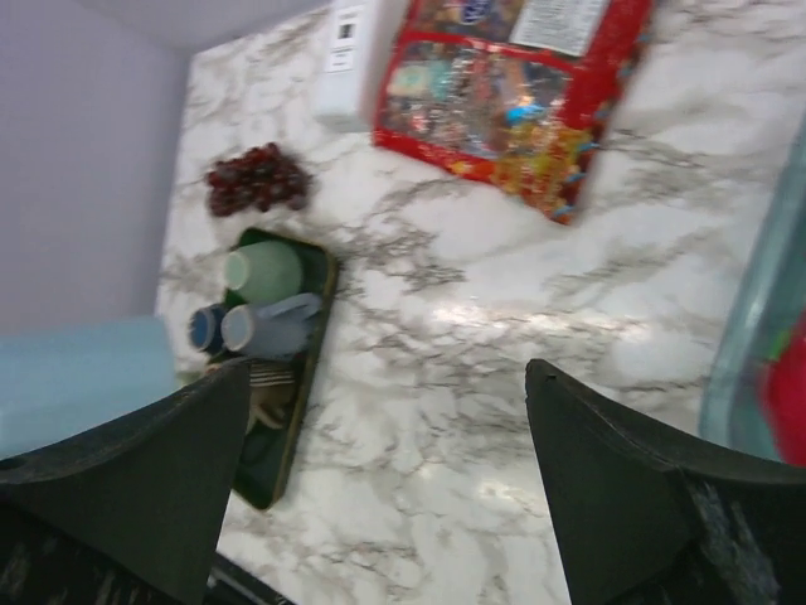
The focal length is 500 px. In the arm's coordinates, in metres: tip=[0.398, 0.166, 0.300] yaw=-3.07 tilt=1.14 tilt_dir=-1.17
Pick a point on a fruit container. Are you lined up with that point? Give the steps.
Fruit container: at (771, 301)
Going straight down, the gripper lands at: (611, 379)
Error right in the image ≈ 0.103 m
Error up in the image ≈ 0.038 m
Image right, in the arm's axes = (cos(yaw), sin(yaw)) = (cos(-3.07), sin(-3.07)) = (-0.997, -0.072)
Image up, in the arm's axes = (-sin(yaw), cos(yaw)) = (0.072, -0.997)
Move = error right × image right + error up × image up = 0.103 × (-0.997, -0.072) + 0.038 × (0.072, -0.997) = (-0.100, -0.045) m
Goal = tip + move = (0.398, 0.166) + (-0.100, -0.045) = (0.298, 0.121) m
Distance to move = √((-0.100)² + (-0.045)²) = 0.110 m
Lined up (within 0.02 m)? 0.110 ≥ 0.02, so no
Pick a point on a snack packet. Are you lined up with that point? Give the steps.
Snack packet: at (501, 88)
Going straight down, the gripper lands at: (611, 379)
Error right in the image ≈ -0.060 m
Error up in the image ≈ 0.243 m
Image right, in the arm's axes = (cos(yaw), sin(yaw)) = (cos(-3.07), sin(-3.07)) = (-0.997, -0.072)
Image up, in the arm's axes = (-sin(yaw), cos(yaw)) = (0.072, -0.997)
Move = error right × image right + error up × image up = -0.060 × (-0.997, -0.072) + 0.243 × (0.072, -0.997) = (0.077, -0.238) m
Goal = tip + move = (0.398, 0.166) + (0.077, -0.238) = (0.475, -0.072) m
Distance to move = √(0.077² + (-0.238)²) = 0.250 m
Lined up (within 0.02 m)? 0.250 ≥ 0.02, so no
